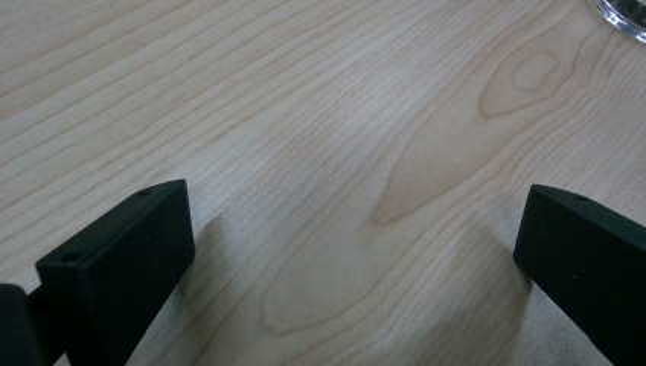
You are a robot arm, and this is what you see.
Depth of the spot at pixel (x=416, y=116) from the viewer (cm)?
Roughly 11.7 cm
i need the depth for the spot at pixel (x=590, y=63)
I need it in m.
Roughly 0.127 m
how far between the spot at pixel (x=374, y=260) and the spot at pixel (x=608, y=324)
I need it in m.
Roughly 0.052 m
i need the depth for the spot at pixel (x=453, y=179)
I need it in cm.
Roughly 10.7 cm
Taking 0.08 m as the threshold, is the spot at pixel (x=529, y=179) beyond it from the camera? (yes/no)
Yes
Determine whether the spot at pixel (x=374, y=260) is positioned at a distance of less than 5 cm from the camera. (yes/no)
No
